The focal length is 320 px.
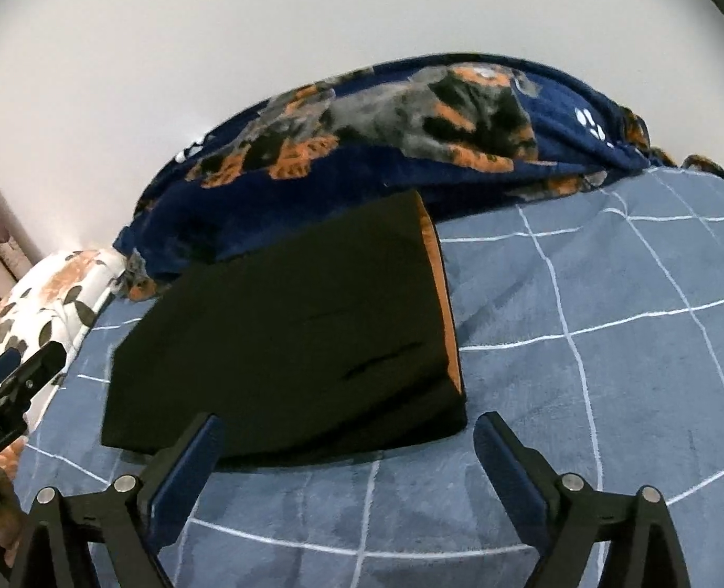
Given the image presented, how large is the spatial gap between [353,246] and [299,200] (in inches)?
4.66

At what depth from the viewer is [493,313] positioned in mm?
227

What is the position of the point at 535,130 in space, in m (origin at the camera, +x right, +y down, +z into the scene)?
(0.190, -0.183, 0.284)

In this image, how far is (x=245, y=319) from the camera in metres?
0.251

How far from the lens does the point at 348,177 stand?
0.323 metres

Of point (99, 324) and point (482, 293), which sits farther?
point (99, 324)

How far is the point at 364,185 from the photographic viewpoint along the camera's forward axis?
1.061 ft

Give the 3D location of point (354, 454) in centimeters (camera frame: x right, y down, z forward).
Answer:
(-0.4, 9.4, 17.3)

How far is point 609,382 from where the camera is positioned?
157 mm

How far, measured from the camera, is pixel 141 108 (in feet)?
1.376

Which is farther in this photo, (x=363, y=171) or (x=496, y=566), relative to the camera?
(x=363, y=171)

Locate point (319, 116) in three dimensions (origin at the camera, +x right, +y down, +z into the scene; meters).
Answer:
(-0.049, -0.220, 0.352)

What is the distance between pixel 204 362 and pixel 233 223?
0.634 ft

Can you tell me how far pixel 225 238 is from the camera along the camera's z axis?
14.58 inches

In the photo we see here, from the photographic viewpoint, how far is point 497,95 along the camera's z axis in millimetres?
289

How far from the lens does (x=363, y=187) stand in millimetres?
325

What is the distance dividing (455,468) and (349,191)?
0.276m

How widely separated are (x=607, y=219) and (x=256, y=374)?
1.192 ft

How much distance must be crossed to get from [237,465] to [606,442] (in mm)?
237

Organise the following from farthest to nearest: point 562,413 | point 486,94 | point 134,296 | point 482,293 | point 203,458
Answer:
point 134,296 → point 486,94 → point 482,293 → point 562,413 → point 203,458

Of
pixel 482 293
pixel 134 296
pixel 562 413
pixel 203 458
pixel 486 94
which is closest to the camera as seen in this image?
pixel 203 458

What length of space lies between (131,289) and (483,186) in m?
0.541
